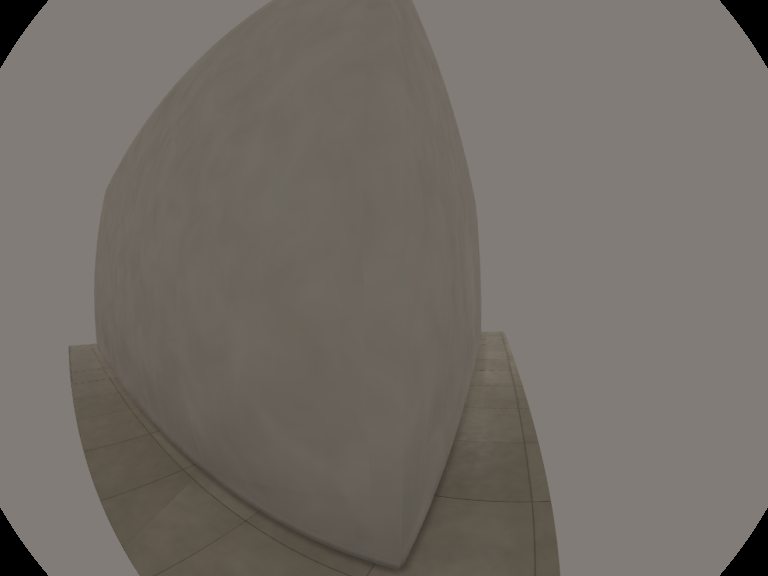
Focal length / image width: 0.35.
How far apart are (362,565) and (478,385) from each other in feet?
7.700

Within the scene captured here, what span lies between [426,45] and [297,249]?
6.148 feet

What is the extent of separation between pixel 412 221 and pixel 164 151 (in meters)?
2.007

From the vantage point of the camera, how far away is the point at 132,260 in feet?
4.863

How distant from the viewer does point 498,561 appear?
21.66 inches

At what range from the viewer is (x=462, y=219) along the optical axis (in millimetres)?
2126

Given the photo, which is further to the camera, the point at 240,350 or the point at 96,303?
the point at 96,303

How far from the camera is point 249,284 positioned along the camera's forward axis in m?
0.809

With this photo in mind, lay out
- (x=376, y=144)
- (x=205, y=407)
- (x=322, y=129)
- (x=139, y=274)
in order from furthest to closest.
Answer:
(x=139, y=274), (x=205, y=407), (x=322, y=129), (x=376, y=144)

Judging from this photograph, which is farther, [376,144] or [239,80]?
[239,80]

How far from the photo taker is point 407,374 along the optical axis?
2.052 ft

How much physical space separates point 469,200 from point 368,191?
3.185m

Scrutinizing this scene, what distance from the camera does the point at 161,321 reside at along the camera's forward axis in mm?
1153

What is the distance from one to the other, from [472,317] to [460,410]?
1.237m

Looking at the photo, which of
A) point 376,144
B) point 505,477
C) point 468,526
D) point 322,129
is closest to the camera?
point 376,144

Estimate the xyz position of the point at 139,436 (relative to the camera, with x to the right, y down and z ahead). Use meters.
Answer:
(-1.776, 1.079, 1.129)

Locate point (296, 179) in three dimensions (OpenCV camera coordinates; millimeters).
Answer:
(-268, -332, 740)

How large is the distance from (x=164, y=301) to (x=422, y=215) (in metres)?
1.410

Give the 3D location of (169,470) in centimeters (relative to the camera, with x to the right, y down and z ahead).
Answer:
(-125.2, 106.5, 92.9)

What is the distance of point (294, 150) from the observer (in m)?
0.751

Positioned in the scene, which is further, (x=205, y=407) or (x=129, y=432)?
(x=129, y=432)

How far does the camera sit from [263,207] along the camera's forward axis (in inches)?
31.23

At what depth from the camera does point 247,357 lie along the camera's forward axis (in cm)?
81.4
